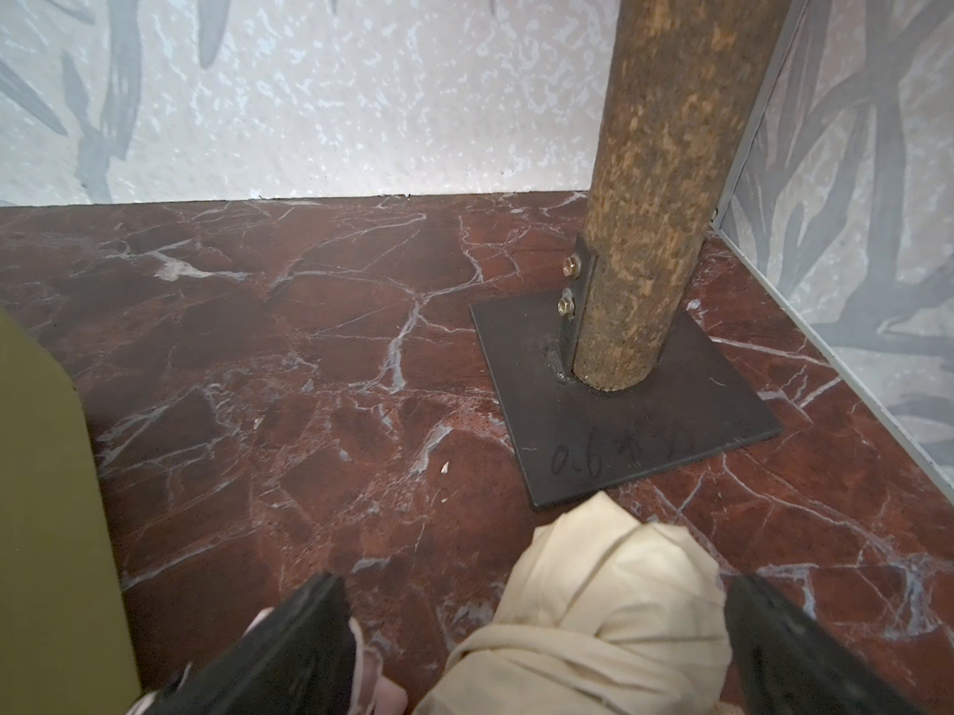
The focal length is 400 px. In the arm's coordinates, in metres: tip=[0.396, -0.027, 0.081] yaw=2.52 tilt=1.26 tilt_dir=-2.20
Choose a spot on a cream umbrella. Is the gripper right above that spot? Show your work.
Cream umbrella: at (609, 606)
Going straight down, the gripper lands at: (535, 619)
Gap right in the picture ≈ 0.019 m
Gap up in the picture ≈ 0.001 m
Picture right, in the arm's axes = (cos(yaw), sin(yaw)) = (cos(2.52), sin(2.52)) = (-0.813, 0.582)
Picture up, in the arm's axes = (-sin(yaw), cos(yaw)) = (-0.582, -0.813)
Move = gap right · picture right + gap up · picture up = 0.019 · (-0.813, 0.582) + 0.001 · (-0.582, -0.813) = (-0.016, 0.010) m
Goal = tip + move = (0.396, -0.027) + (-0.016, 0.010) = (0.380, -0.017) m
Length of the move = √((-0.016)² + 0.010²) = 0.019 m
Lined up (within 0.02 m)? 0.019 < 0.02, so yes
